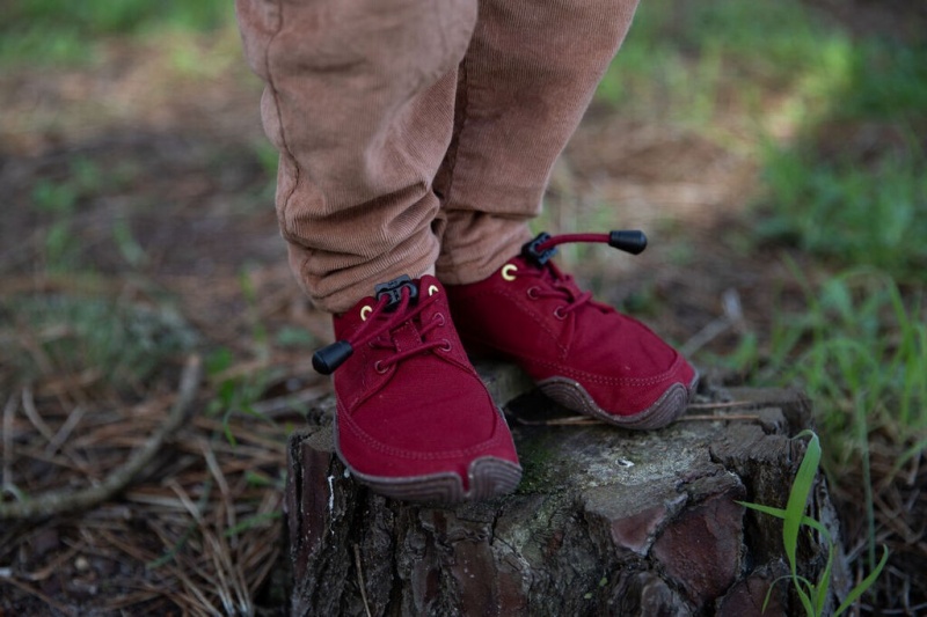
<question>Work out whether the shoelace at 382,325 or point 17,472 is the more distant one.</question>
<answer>Point 17,472 is deeper.</answer>
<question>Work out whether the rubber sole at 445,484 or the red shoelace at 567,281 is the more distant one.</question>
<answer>The red shoelace is deeper.</answer>
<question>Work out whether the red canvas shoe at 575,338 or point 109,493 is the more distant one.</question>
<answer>Point 109,493 is deeper.</answer>
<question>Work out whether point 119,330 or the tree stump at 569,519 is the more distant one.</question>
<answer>Point 119,330 is deeper.</answer>
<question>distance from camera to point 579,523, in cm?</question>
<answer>I'd estimate 65.8 cm.</answer>
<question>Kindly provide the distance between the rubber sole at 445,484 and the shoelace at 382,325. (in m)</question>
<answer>0.090 m</answer>
